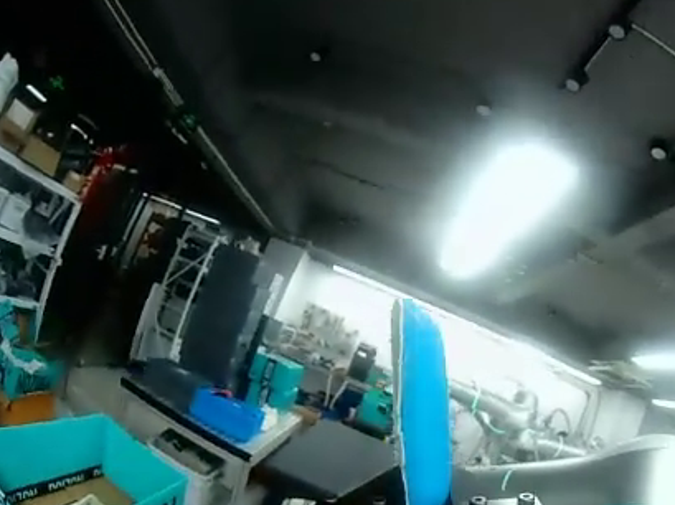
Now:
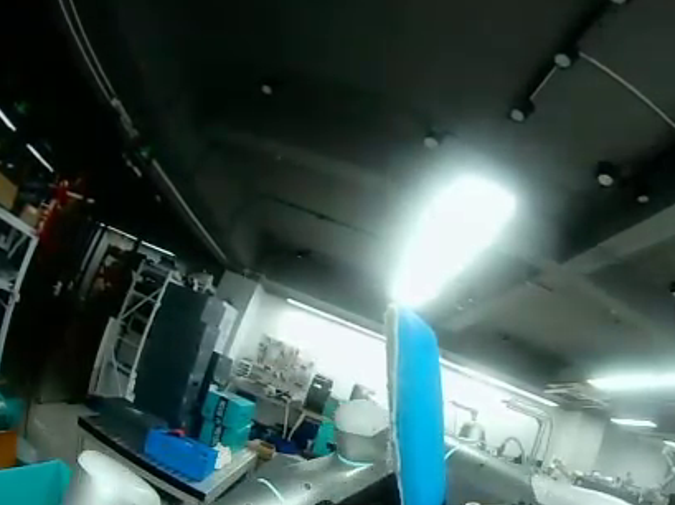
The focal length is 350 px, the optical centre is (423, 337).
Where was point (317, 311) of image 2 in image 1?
[364, 278]
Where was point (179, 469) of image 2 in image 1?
[224, 430]
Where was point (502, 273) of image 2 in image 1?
[553, 244]
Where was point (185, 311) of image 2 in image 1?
[233, 274]
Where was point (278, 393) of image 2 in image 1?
[321, 360]
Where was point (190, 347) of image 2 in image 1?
[239, 309]
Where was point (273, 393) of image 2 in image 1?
[317, 360]
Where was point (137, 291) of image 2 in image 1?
[182, 256]
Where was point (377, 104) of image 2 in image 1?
[428, 71]
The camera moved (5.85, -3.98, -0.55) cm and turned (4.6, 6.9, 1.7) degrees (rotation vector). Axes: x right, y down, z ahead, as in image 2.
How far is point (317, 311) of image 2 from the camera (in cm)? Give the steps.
In image 1: (364, 278)
Lens distortion: small
Without the rotation = (364, 278) rotated by (-4.6, -6.9, -1.7) degrees = (319, 308)
Shift in y = 308 - 311 = -3 px, too small to triangulate
Estimated depth ≈ 460.6 cm
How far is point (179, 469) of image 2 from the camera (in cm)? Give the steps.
In image 1: (224, 430)
Lens distortion: too large to triangulate
Estimated depth ≈ 108.8 cm
